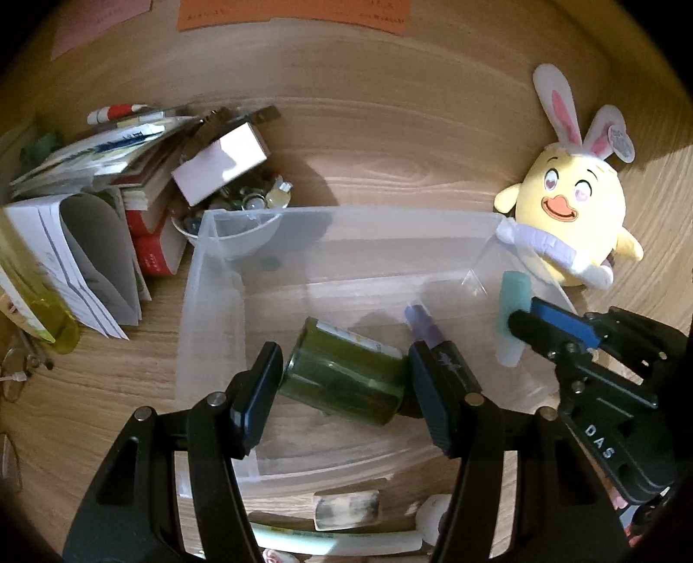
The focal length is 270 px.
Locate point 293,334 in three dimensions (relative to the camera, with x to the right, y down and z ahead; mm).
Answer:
(-39, 41, 196)

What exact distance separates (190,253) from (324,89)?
0.208 metres

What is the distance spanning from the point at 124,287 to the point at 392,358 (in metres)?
0.199

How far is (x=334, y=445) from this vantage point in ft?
0.475

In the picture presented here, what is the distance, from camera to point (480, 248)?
249mm

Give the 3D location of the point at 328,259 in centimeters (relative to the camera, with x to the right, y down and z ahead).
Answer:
(-1.4, -1.7, 21.4)

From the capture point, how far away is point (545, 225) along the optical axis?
0.236 m

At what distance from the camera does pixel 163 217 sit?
0.177 m

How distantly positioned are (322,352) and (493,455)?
7.5 centimetres

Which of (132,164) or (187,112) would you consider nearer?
(132,164)

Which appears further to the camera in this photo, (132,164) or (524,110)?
(524,110)

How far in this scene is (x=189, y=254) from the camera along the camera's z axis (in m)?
0.237

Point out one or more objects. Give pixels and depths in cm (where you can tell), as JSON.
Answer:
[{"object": "yellow bunny-eared plush", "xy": [572, 217]}, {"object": "pale tube", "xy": [347, 541]}, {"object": "dark green jar", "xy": [342, 381], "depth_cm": 10.1}, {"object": "clear plastic bin", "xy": [217, 277]}, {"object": "small box", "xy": [221, 165], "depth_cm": 17.1}, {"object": "purple pen", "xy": [422, 327], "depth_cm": 18.9}]

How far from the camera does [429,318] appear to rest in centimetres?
19.4

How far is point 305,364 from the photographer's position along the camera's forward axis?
10.2cm

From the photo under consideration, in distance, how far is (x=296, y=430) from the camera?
0.149 meters

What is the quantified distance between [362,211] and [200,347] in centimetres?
13.7

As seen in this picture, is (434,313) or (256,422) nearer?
(256,422)
